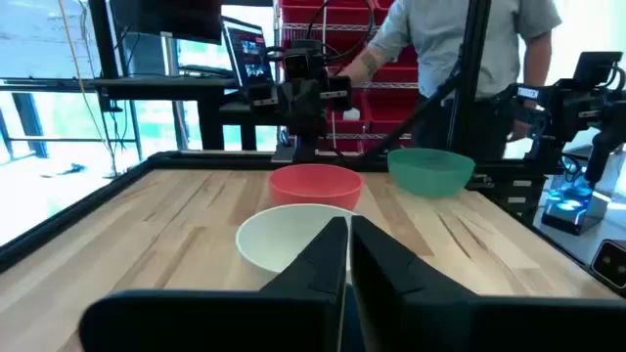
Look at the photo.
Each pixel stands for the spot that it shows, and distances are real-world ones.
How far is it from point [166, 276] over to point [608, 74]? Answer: ~89.8 centimetres.
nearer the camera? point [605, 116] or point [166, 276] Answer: Point [166, 276].
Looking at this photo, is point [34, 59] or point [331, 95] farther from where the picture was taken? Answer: Point [34, 59].
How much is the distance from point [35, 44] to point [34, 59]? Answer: ~14.5 centimetres.
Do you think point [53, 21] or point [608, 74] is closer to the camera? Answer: Point [608, 74].
